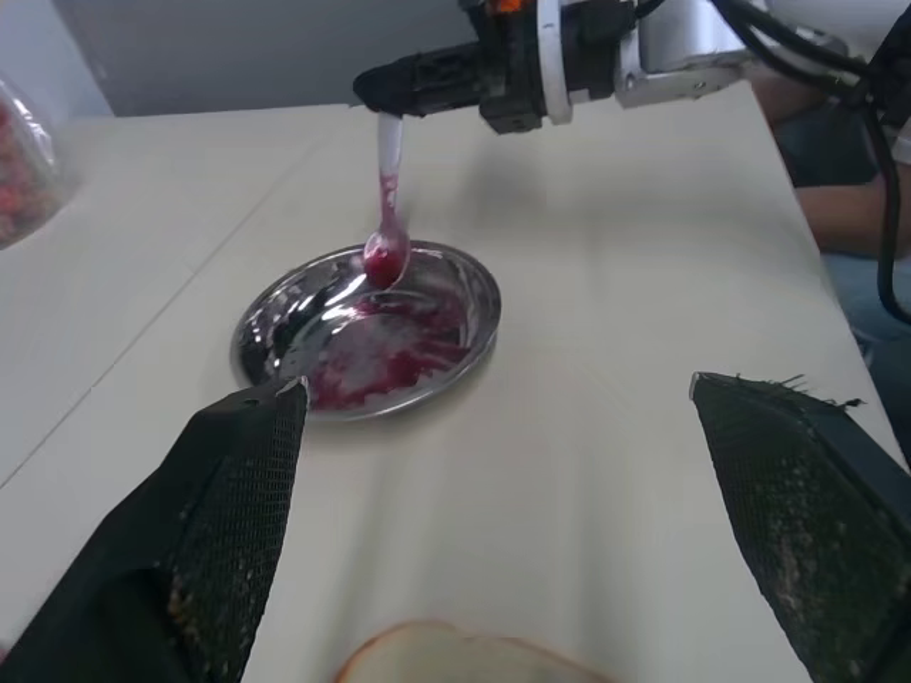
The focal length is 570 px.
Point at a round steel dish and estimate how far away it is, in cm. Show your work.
Position in the image: (377, 352)
Edge pixels: (242, 372), (497, 287)
Size in the image = √((497 - 242)² + (372 - 287)²) = 269 px
Actual size ≈ 13.4 cm
Distance from the camera = focal length × actual size / size in the image = 570 × 13.4 / 269 = 28.4 cm
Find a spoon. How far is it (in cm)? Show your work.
Position in the image: (387, 249)
Edge pixels: (386, 114), (386, 288)
Size in the image = 288 - 114 = 174 px
Actual size ≈ 9.8 cm
Distance from the camera = focal length × actual size / size in the image = 570 × 9.8 / 174 = 32.1 cm
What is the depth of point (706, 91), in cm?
26.9
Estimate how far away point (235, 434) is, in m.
0.072
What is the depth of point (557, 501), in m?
0.223
